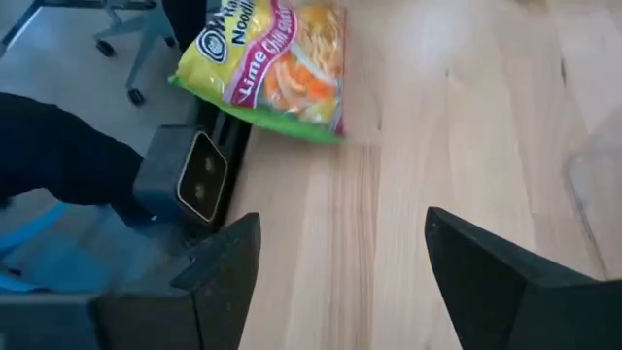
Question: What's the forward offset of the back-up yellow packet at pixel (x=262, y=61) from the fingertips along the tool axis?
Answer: 10.7 cm

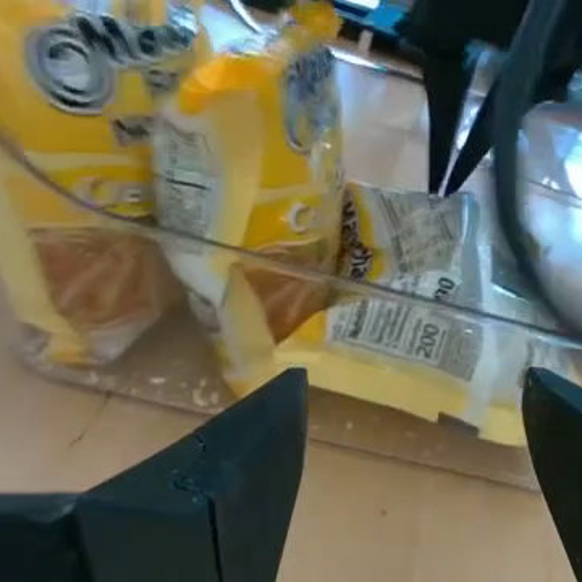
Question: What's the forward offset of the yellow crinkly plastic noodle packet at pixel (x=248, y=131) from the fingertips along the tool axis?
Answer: 5.0 cm

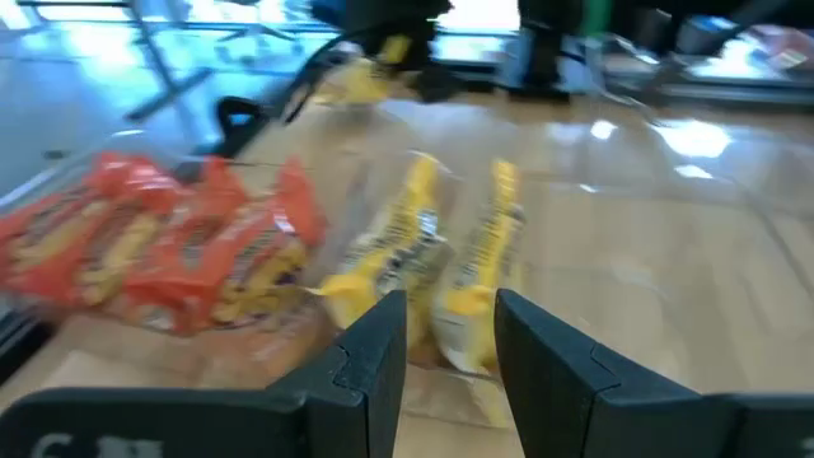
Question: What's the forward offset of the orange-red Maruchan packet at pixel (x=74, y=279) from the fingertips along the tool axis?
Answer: 14.6 cm

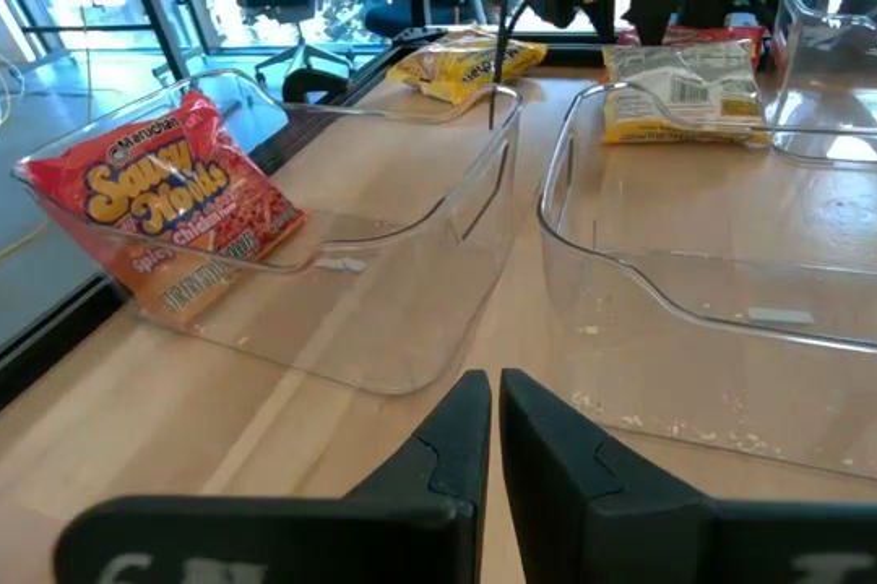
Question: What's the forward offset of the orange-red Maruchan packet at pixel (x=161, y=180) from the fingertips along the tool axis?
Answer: 22.7 cm

